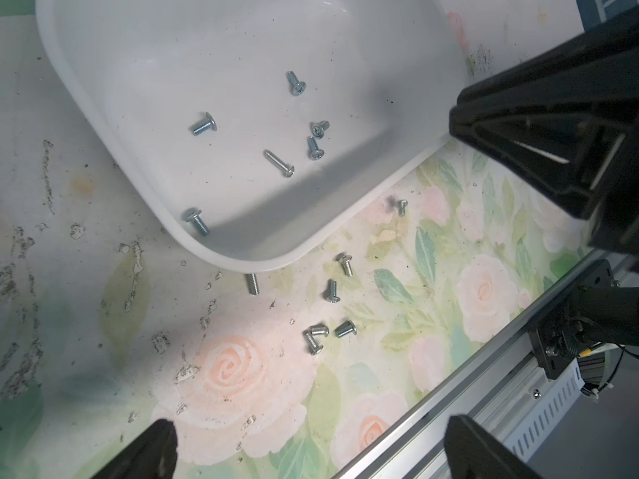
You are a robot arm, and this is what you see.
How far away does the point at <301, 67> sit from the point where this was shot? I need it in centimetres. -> Approximately 23.8 cm.
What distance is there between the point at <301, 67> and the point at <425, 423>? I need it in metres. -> Around 0.314 m, point to point.
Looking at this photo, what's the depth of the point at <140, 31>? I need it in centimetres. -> Approximately 17.4 cm.
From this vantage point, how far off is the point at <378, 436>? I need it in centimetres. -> That's 23.5 cm.
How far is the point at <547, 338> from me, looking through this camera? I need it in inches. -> Looks like 13.2 in.
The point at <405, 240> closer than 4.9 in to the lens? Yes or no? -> no
